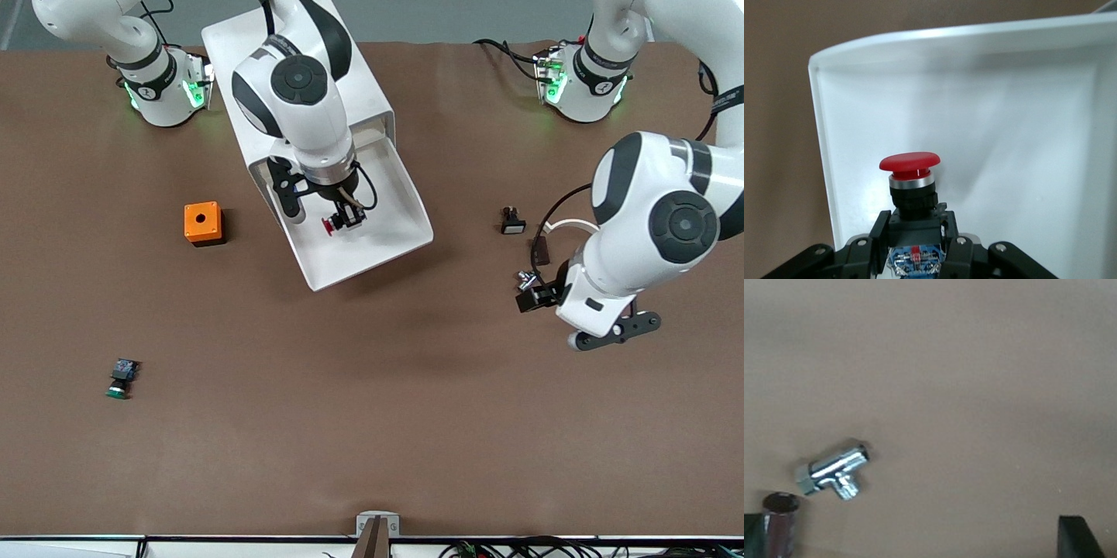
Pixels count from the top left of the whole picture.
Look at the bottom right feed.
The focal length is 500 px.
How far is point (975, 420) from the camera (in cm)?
40.4
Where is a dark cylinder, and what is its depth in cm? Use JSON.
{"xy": [778, 527], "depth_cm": 40.3}
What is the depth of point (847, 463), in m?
0.395
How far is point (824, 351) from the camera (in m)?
0.389
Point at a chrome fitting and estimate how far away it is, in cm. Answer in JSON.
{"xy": [835, 469], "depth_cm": 39.5}
